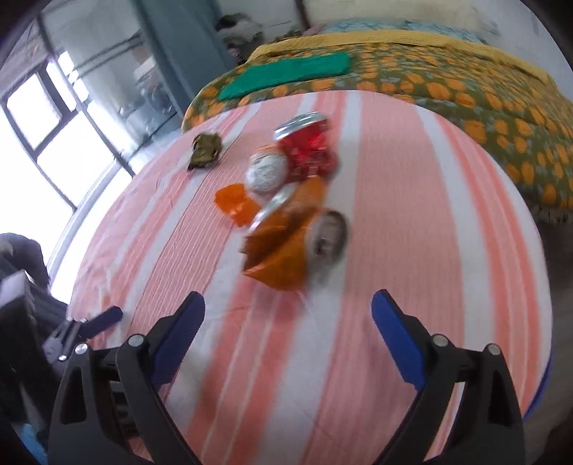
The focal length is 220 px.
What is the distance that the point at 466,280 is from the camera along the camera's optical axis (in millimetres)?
114

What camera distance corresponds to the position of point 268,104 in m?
0.375

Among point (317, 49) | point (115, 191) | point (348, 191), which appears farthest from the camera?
point (115, 191)

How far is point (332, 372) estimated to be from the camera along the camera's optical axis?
112mm

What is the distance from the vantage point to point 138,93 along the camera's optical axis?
5.835 feet

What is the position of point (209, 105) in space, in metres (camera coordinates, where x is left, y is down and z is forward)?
(0.207, -0.353, 0.487)

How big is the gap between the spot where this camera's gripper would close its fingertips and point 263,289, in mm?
35

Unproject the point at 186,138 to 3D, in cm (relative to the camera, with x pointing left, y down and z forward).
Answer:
(21.9, -21.4, 40.7)

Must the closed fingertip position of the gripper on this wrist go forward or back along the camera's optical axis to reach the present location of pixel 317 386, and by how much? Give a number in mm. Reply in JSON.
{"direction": "back", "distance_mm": 20}

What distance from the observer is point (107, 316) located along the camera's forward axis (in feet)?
0.543

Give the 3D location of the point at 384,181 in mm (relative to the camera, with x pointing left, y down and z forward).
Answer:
(-90, -51, 186)

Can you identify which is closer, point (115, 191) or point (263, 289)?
point (263, 289)

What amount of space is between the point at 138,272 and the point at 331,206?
0.224 meters

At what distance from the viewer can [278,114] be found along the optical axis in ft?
1.091

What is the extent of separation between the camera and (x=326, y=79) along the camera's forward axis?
37.4 centimetres

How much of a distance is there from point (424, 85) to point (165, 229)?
0.506 metres

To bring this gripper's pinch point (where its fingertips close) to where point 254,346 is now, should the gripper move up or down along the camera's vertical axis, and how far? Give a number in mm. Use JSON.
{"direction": "down", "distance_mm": 37}

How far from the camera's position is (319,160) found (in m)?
0.191

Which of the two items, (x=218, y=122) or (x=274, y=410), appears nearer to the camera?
(x=274, y=410)

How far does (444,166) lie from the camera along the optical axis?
0.574 feet

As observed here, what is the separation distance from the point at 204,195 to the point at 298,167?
13.0cm

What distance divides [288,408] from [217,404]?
51mm

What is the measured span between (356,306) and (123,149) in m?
3.391

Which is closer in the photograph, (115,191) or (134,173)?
(134,173)

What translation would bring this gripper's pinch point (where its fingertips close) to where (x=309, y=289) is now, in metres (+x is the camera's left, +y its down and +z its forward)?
(-0.015, 0.000, 0.020)

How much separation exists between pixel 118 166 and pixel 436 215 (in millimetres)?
3411

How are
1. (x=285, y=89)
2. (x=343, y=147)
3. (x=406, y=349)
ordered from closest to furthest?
(x=406, y=349)
(x=343, y=147)
(x=285, y=89)
